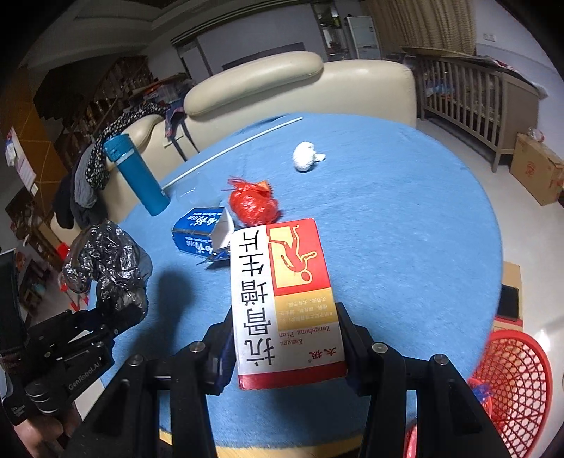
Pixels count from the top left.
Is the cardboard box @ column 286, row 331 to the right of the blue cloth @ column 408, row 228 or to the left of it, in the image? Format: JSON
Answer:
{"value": "left"}
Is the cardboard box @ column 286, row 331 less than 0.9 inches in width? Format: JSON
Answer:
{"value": false}
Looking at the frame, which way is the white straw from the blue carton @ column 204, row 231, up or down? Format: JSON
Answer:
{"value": "up"}
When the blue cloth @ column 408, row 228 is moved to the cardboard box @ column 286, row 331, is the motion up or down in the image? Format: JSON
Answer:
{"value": "down"}
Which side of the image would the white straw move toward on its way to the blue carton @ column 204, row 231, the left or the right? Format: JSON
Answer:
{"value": "left"}
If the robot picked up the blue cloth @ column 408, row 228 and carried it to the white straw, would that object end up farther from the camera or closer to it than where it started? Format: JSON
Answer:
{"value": "farther"}
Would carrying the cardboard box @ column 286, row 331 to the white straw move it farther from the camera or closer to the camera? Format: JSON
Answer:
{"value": "farther"}
